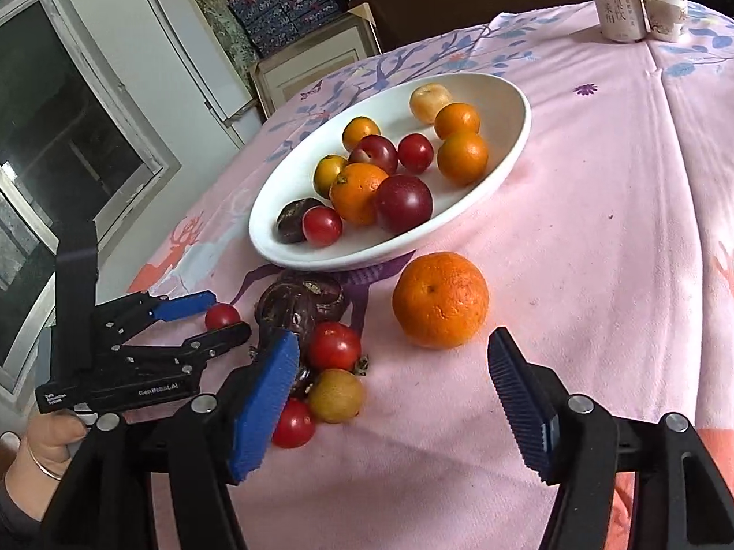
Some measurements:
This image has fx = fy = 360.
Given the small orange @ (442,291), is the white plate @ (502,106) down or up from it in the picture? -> Up
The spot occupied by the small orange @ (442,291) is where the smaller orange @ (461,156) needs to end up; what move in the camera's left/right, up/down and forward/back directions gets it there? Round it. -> Left 2 cm, then down 8 cm, then back 7 cm
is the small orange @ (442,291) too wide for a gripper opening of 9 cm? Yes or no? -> No
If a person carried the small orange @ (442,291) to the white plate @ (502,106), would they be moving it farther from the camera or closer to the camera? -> Farther
